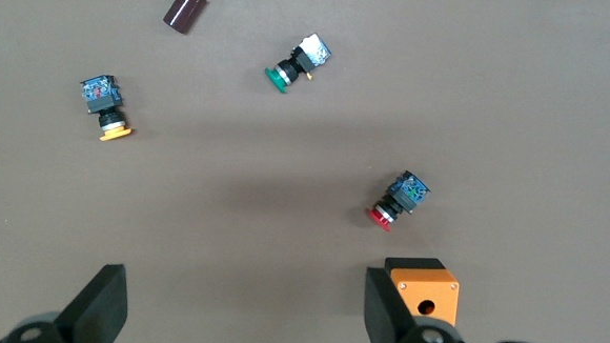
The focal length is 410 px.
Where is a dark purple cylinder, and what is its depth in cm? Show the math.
Pixel: (187, 5)
Opposite edges: (175, 2), (196, 16)
Span in the image = sqrt((196 - 175)^2 + (16 - 2)^2) = 25 px
Real span: about 3.0 cm
Depth = focal length * real span / span in the image = 410 * 3.0 / 25 = 49.2 cm
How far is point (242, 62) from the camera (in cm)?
51.8
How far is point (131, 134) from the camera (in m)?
0.54
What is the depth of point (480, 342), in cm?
58.7
